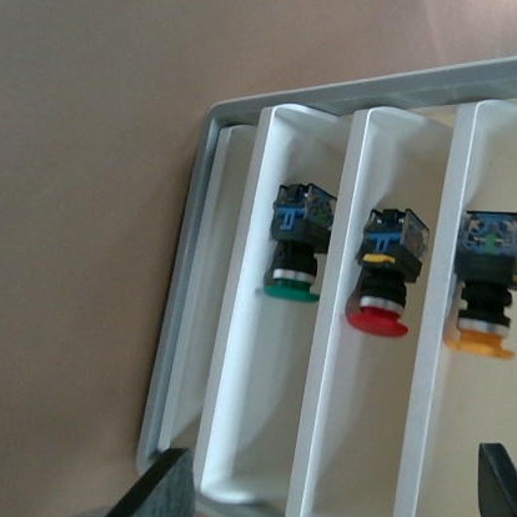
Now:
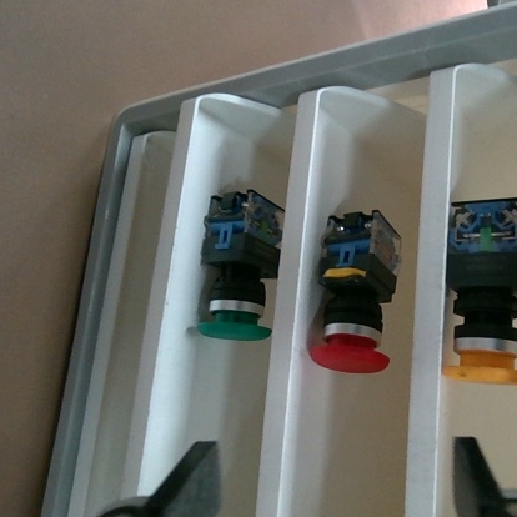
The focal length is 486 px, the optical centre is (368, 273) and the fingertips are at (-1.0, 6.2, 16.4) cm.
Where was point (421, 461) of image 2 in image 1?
[418, 406]
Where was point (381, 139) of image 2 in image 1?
[420, 146]
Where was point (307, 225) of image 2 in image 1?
[352, 218]
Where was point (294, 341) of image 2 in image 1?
[335, 308]
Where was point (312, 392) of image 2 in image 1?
[347, 347]
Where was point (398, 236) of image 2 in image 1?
[427, 229]
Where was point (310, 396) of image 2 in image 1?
[344, 350]
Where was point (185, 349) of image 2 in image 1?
[253, 304]
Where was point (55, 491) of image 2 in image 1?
[154, 401]
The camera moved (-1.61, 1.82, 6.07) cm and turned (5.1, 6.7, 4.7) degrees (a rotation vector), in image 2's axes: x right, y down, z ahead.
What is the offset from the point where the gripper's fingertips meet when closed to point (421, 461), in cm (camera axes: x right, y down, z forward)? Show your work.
In image 1: (418, 406)
Lens distortion: small
With the camera's turn undone = (418, 406) rotated by (-5.1, -6.7, -4.7) degrees = (374, 450)
Disparity in x = 374 - 421 = -47 px
Pixels from centre = 374 - 368 = 6 px
Depth = (focal length * move right - pixels from centre * move ahead) / disparity = (486 * (-1.61) - 6 * 6.07) / (-47) = (-782.46 - 36.42) / (-47) = -818.88 / (-47) = 17.4 cm
Right of the camera = (x - centre x) * depth / focal length = (421 - 368) * 17.4 / 486 = 1.9 cm
Down from the camera = (y - centre y) * depth / focal length = (461 - 273) * 17.4 / 486 = 6.7 cm
Offset = (right, down, depth) - fingertips = (1.9, 6.7, 17.4) - (-1.0, 6.2, 16.4) = (2.9, 0.5, 1.0) cm
If I closed now, would that point be between the fingertips? maybe
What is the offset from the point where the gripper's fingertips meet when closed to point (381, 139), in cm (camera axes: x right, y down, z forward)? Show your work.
In image 1: (420, 146)
Lens distortion: small
With the camera's turn undone = (420, 146) rotated by (-5.1, -6.7, -4.7) degrees = (354, 190)
Disparity in y = 190 - 139 = 51 px
Pixels from centre = 190 - 273 = -83 px
Depth = (focal length * move down - pixels from centre * move ahead) / disparity = (486 * 1.82 - (-83) * 6.07) / 51 = (884.52 - (-503.81)) / 51 = 1388.33 / 51 = 27.2 cm
Right of the camera = (x - centre x) * depth / focal length = (381 - 368) * 27.2 / 486 = 0.7 cm
Down from the camera = (y - centre y) * depth / focal length = (139 - 273) * 27.2 / 486 = -7.5 cm
Offset = (right, down, depth) - fingertips = (0.7, -7.5, 27.2) - (-1.0, 6.2, 16.4) = (1.7, -13.7, 10.8) cm
If I closed now, would that point be between the fingertips? no
